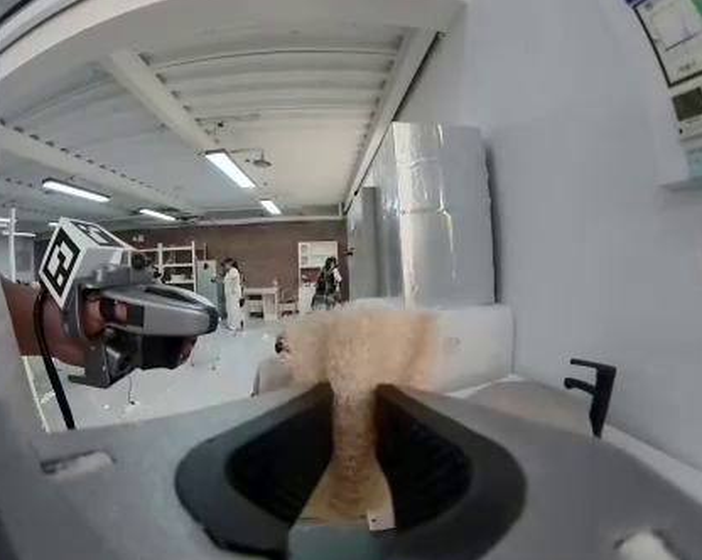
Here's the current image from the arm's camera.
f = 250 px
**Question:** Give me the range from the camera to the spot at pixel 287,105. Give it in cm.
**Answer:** Its depth is about 205.8 cm.

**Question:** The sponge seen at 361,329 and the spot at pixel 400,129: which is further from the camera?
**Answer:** I think the spot at pixel 400,129.

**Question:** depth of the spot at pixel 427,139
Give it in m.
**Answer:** Close to 0.815 m.

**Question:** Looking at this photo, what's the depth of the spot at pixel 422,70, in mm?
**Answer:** About 1341 mm.

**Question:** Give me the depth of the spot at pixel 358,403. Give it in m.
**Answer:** Close to 0.110 m.

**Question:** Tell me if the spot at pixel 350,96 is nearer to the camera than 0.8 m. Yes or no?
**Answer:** No.

